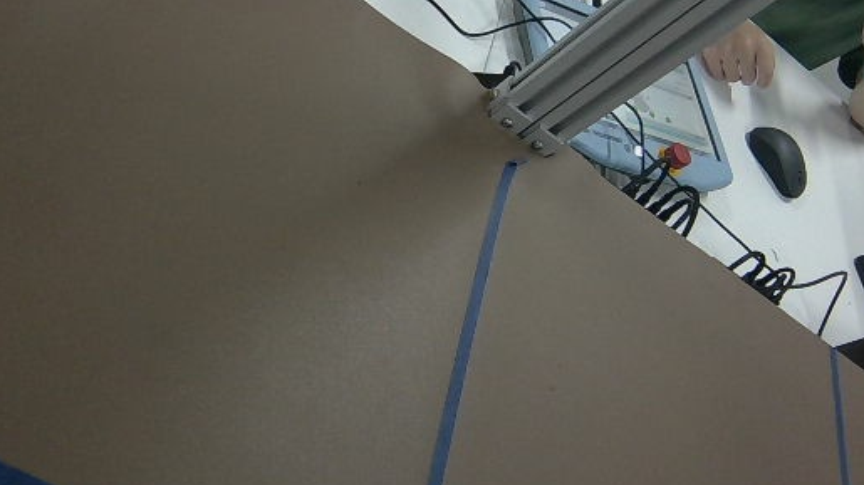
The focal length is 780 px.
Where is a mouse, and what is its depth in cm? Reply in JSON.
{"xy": [774, 146], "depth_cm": 105.9}
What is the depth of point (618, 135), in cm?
83.9
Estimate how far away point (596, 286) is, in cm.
60.0
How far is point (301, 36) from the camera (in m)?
0.548
